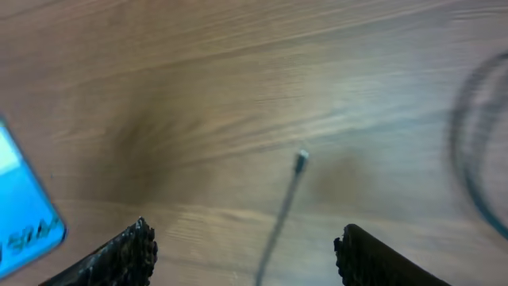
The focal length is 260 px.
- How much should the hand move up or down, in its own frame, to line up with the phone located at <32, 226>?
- 1.2in down
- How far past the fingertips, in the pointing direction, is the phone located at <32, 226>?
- 1.5in
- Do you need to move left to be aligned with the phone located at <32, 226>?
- Yes
